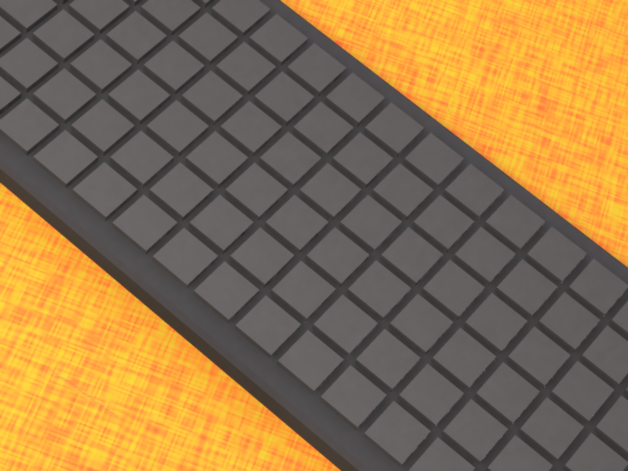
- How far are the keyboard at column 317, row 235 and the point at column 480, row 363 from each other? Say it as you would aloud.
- seven centimetres
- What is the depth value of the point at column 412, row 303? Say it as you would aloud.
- fifty-four centimetres
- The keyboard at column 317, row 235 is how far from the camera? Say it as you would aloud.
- fifty-five centimetres
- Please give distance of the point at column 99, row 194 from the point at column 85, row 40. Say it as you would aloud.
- seven centimetres
